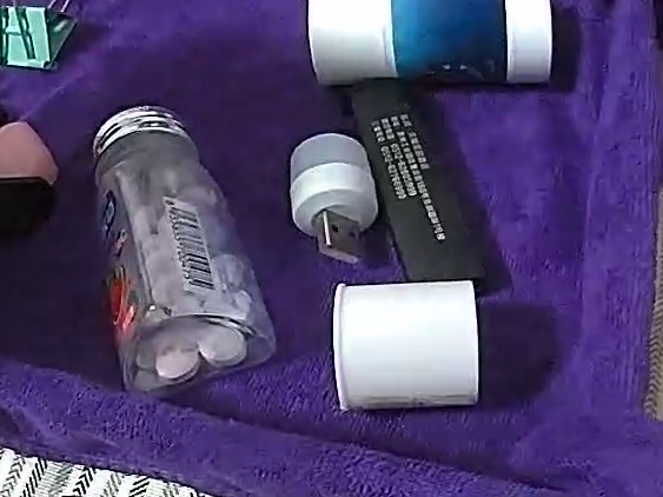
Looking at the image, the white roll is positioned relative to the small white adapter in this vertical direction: down.
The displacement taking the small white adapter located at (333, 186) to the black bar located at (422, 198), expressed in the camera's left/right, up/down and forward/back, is 0.024m to the right, 0.002m down and 0.005m forward.
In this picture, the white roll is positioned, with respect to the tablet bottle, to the right.
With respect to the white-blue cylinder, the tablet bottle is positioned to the left in the frame.
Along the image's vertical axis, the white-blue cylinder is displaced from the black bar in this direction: up.
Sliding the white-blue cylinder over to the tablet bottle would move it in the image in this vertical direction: down.
